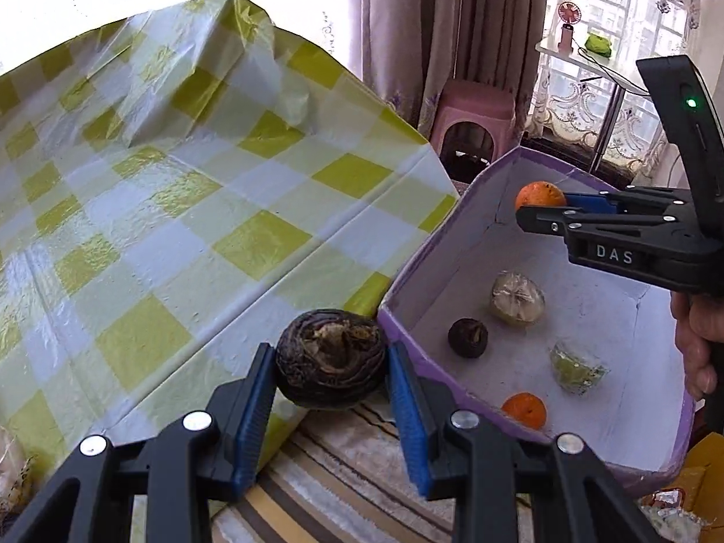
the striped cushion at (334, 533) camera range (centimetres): 13
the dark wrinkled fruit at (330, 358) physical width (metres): 0.04
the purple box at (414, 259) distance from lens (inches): 9
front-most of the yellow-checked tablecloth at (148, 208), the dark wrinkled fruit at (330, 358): dark wrinkled fruit
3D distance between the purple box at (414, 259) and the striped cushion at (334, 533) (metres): 0.17
